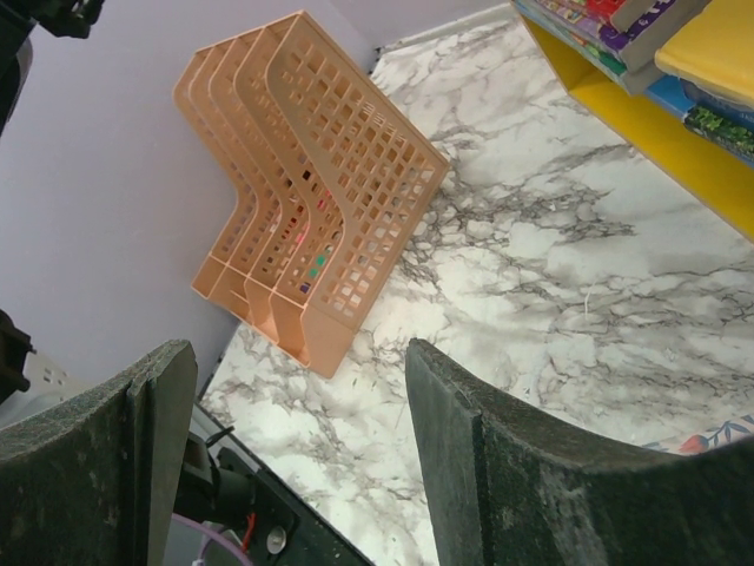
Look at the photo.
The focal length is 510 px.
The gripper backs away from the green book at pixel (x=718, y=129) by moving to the left.
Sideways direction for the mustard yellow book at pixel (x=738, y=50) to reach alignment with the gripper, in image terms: left.
